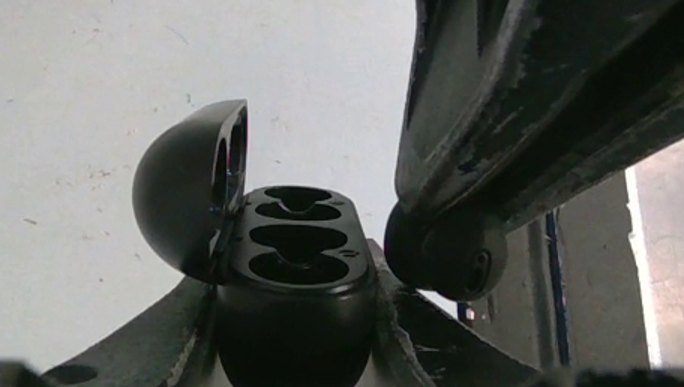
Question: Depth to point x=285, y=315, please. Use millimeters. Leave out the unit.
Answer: 90

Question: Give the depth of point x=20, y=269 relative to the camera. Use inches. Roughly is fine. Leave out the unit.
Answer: 11

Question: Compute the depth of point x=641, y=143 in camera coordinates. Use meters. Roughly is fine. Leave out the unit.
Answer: 0.08

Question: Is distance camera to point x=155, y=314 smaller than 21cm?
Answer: yes

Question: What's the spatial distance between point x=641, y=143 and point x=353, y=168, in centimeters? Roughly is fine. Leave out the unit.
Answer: 28

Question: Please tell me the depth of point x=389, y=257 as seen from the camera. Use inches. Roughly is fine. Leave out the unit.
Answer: 4

